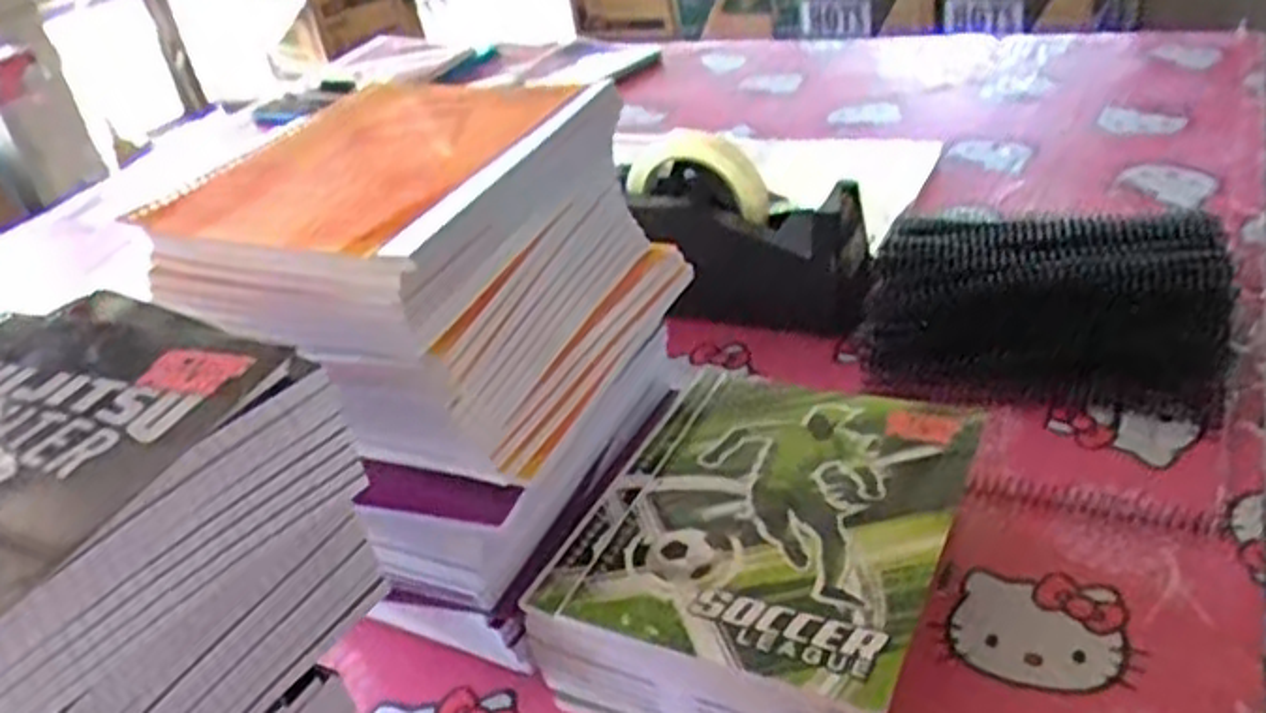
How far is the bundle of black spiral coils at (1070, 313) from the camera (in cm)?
70.5
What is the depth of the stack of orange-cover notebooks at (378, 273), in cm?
54.4
